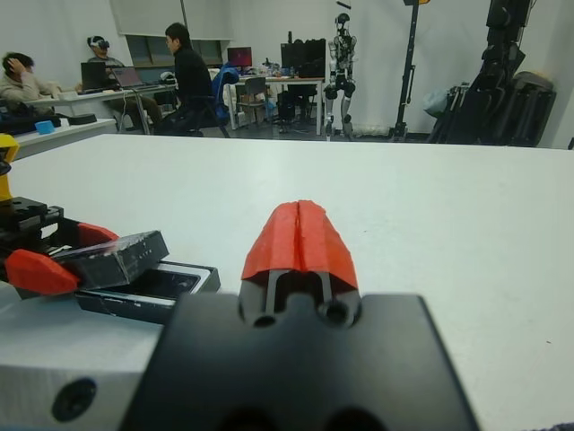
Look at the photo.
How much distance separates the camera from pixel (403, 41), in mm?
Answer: Roughly 2503 mm
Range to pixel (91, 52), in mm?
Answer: Roughly 2788 mm
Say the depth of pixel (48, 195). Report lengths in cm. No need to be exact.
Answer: Roughly 43 cm
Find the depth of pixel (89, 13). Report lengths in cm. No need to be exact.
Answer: Roughly 269 cm
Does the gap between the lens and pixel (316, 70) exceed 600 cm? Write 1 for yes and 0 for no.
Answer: 0
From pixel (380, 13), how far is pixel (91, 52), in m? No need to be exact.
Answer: Roughly 2.99 m
